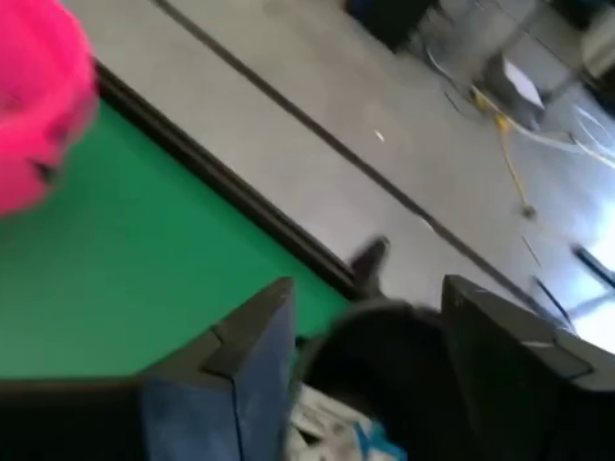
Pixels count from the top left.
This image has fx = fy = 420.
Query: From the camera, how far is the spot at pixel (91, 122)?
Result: Looking through the camera, the spot at pixel (91, 122) is about 393 mm away.
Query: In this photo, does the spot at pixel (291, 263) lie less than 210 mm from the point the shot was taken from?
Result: No.
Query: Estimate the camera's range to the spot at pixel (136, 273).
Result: Relative to the camera, the spot at pixel (136, 273) sits at a depth of 343 mm.
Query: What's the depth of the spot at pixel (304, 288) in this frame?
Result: From where the picture was taken, the spot at pixel (304, 288) is about 406 mm away.
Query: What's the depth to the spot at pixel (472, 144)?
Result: Measured from the camera, the spot at pixel (472, 144) is 2523 mm away.
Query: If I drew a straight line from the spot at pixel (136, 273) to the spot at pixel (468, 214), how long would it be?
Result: The distance of the spot at pixel (136, 273) from the spot at pixel (468, 214) is about 2027 mm.
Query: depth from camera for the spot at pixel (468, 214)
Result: Measured from the camera, the spot at pixel (468, 214) is 2116 mm away.
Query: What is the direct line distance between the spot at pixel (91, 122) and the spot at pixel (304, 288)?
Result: A straight line from the spot at pixel (91, 122) to the spot at pixel (304, 288) would be 253 mm long.
